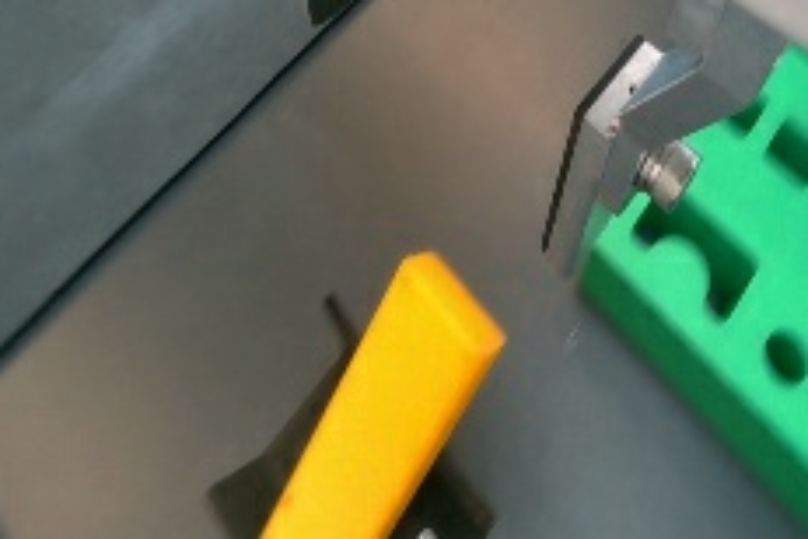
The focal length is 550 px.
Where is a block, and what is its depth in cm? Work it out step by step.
Position in the image: (428, 348)
Opposite edges: (324, 421), (423, 474)
Span in pixels = sqrt((423 - 324)^2 + (474 - 421)^2) = 112 px
True span ≈ 5.3 cm
Distance from the camera = focal length * true span / span in pixels = 550 * 5.3 / 112 = 26.0 cm
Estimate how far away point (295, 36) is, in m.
0.435
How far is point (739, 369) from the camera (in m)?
0.288
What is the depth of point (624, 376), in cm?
34.0
